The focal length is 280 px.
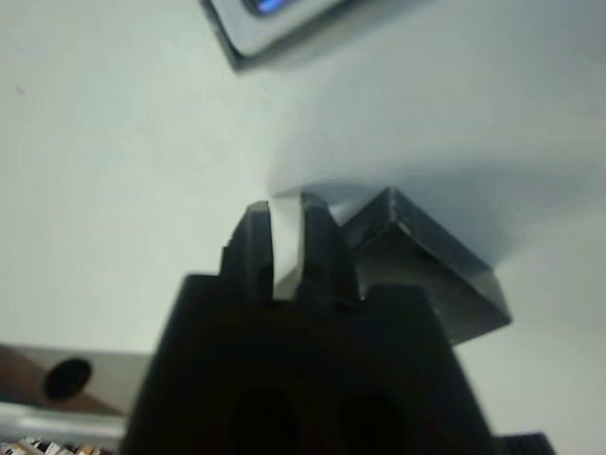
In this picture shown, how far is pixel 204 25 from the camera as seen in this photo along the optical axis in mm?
91

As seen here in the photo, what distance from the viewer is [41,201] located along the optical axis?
168 mm

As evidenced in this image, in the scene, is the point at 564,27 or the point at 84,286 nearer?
the point at 564,27

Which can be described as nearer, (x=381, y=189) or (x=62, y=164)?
(x=381, y=189)

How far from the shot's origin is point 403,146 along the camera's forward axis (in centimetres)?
9.3

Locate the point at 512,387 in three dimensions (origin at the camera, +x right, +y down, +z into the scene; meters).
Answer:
(0.113, 0.079, 0.137)

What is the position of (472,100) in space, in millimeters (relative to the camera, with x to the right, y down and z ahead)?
(54, -37, 80)

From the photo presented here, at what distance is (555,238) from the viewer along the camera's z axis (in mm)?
93

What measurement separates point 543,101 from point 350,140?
0.176 feet

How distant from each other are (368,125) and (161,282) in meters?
0.151

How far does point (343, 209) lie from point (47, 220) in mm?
186

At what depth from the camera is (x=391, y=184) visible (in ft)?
0.331

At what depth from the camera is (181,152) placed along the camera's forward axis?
120mm

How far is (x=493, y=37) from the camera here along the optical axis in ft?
0.235

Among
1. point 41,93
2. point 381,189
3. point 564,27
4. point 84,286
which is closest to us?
point 564,27

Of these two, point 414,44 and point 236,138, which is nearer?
point 414,44

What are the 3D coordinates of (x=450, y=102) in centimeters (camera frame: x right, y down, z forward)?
(4.9, -3.7, 8.2)

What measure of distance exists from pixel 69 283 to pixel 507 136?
276 mm

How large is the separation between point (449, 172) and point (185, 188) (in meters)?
0.108

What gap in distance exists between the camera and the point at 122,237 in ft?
0.536

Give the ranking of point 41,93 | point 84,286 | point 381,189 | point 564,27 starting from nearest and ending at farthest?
point 564,27 → point 381,189 → point 41,93 → point 84,286

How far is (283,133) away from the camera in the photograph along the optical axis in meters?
0.103

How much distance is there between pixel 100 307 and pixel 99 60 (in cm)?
18.5
